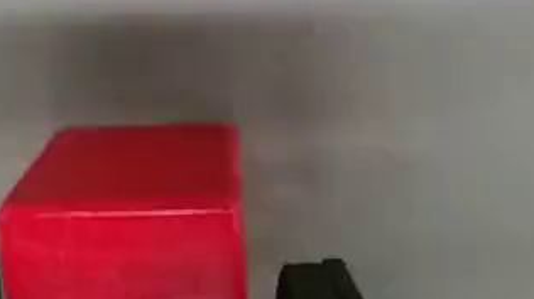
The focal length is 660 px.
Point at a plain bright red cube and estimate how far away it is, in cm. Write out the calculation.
Position in the image: (120, 230)
Endpoints: (4, 277), (244, 267)
Apparent size = √((244 - 4)² + (277 - 267)²) = 240 px
True size ≈ 4.6 cm
Distance = focal length · true size / apparent size = 660 · 4.6 / 240 = 12.6 cm
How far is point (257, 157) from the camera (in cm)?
17.4
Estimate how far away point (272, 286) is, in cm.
18.1
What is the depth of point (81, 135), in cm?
16.8
